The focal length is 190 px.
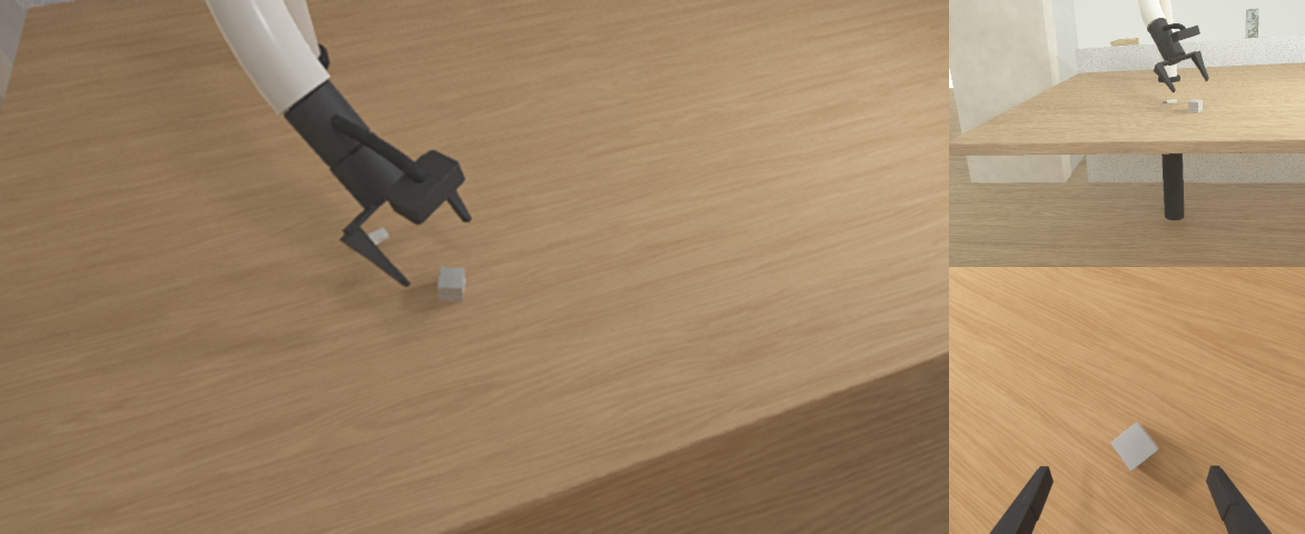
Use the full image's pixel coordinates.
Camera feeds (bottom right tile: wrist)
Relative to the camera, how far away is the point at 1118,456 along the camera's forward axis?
194mm

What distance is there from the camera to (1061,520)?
0.193m

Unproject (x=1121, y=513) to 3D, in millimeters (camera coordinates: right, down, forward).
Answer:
(-6, 109, 184)

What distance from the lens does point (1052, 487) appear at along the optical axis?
0.201 m

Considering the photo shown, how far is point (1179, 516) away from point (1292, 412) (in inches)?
5.53

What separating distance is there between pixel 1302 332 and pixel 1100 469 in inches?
9.44

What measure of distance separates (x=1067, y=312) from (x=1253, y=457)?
25.8cm

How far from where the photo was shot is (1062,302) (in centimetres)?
24.4

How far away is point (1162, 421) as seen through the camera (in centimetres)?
19.3

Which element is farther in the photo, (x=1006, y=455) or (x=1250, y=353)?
(x=1006, y=455)

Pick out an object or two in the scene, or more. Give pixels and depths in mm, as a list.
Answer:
- block (1135, 446): 164 mm

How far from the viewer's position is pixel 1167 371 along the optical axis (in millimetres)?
202

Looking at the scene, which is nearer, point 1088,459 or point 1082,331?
point 1088,459

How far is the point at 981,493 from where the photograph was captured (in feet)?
0.704

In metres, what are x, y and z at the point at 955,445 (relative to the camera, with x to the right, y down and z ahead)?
(-0.210, 0.055, 0.233)

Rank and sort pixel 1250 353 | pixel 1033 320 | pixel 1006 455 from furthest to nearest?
1. pixel 1033 320
2. pixel 1006 455
3. pixel 1250 353

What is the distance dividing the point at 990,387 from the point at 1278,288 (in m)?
0.346

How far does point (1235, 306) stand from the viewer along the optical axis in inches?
7.93
